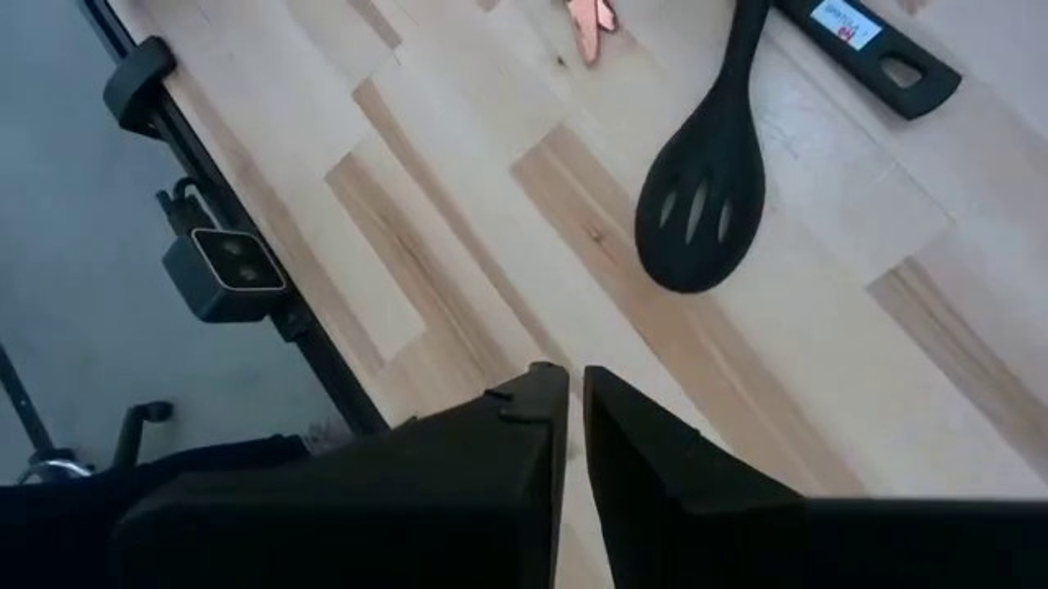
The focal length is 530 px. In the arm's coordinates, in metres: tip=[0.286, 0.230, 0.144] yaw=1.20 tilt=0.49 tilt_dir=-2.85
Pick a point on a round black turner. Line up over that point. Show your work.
Round black turner: pixel (700, 206)
Spot straight below the gripper: (578, 387)
Offset right in the picture ~ 0.023 m
Offset up in the picture ~ 0.063 m
Picture right, in the arm's axes = (cos(yaw), sin(yaw)) = (cos(1.20), sin(1.20)) = (0.362, 0.932)
Picture up, in the arm's axes = (-sin(yaw), cos(yaw)) = (-0.932, 0.362)
Move = offset right * picture right + offset up * picture up = 0.023 * (0.362, 0.932) + 0.063 * (-0.932, 0.362) = (-0.050, 0.044) m
New position = tip + move = (0.286, 0.230) + (-0.050, 0.044) = (0.236, 0.274) m
Length of the move = sqrt((-0.050)**2 + 0.044**2) = 0.067 m
Lined up to begin with (within 0.02 m)? 0.067 >= 0.02, so no
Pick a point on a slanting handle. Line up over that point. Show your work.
Slanting handle: pixel (842, 25)
Spot straight below the gripper: (578, 387)
Offset right in the picture ~ 0.082 m
Offset up in the picture ~ 0.138 m
Picture right, in the arm's axes = (cos(yaw), sin(yaw)) = (cos(1.20), sin(1.20)) = (0.362, 0.932)
Picture up, in the arm's axes = (-sin(yaw), cos(yaw)) = (-0.932, 0.362)
Move = offset right * picture right + offset up * picture up = 0.082 * (0.362, 0.932) + 0.138 * (-0.932, 0.362) = (-0.099, 0.126) m
New position = tip + move = (0.286, 0.230) + (-0.099, 0.126) = (0.187, 0.356) m
Length of the move = sqrt((-0.099)**2 + 0.126**2) = 0.160 m
Lined up to begin with (within 0.02 m)? 0.160 >= 0.02, so no
